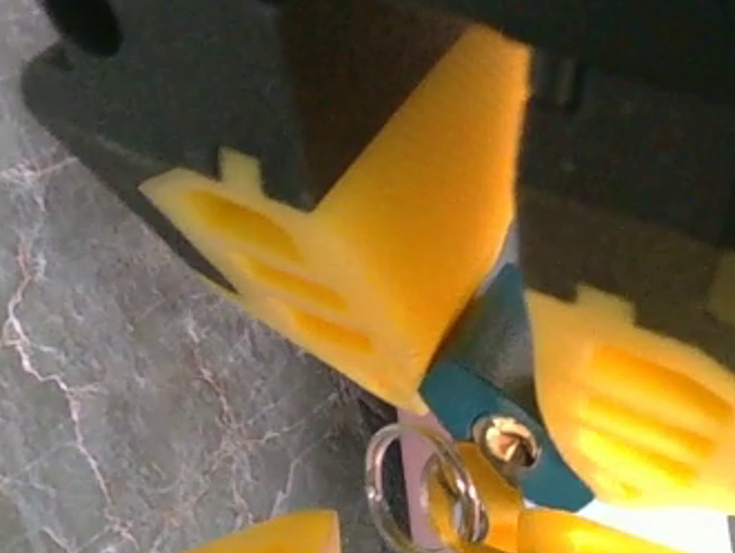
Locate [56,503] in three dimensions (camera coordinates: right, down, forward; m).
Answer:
(-0.050, 0.036, 0.145)

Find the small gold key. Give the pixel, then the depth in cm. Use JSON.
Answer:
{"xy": [487, 491], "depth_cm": 10.6}

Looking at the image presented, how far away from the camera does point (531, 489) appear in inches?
4.05

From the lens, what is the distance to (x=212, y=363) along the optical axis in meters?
0.168

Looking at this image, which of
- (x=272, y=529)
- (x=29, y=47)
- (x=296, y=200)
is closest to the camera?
(x=296, y=200)

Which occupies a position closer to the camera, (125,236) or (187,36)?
(187,36)

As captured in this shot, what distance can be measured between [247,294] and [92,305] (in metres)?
0.074

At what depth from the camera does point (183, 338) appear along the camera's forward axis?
0.164 m

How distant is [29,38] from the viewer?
0.150 m

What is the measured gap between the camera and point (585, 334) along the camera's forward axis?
52 mm

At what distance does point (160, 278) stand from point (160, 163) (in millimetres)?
103

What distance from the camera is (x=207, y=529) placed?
0.535 feet

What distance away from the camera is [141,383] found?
0.157m

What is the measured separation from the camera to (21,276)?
0.477 ft

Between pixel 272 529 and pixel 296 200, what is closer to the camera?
pixel 296 200

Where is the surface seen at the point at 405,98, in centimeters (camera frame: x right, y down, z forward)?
(0.3, -1.3, 6.4)

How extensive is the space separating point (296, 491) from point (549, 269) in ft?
0.458
